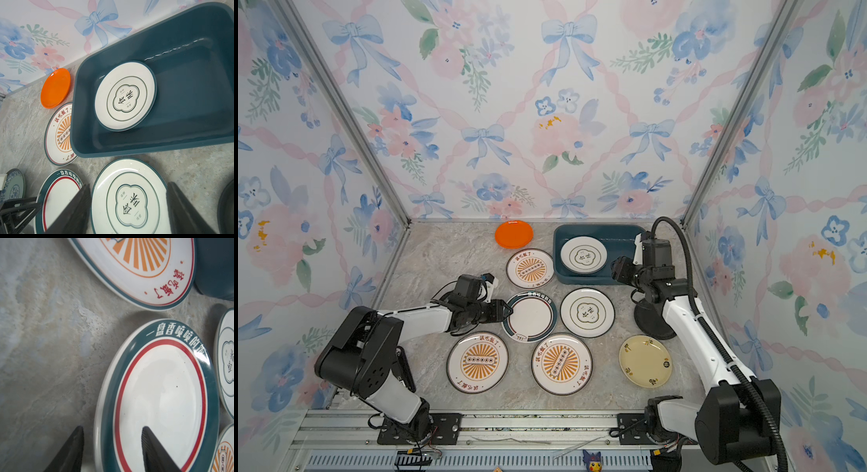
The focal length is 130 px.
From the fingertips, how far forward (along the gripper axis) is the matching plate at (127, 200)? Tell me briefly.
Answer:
11.1 cm in the pointing direction.
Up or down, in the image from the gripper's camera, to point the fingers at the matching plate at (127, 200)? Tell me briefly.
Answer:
Nudge it down.
